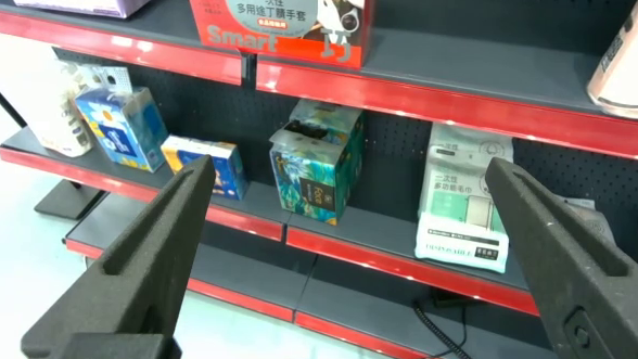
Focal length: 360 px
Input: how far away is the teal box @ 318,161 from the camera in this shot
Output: From the lens, the teal box @ 318,161 is about 0.63 meters away.
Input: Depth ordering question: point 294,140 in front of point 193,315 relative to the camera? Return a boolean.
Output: True
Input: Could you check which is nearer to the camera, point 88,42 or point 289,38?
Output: Depth-wise, of point 88,42 and point 289,38, the nearer is point 289,38.
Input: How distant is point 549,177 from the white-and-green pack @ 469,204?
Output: As the crow flies, the white-and-green pack @ 469,204 to point 549,177 is 0.24 meters.
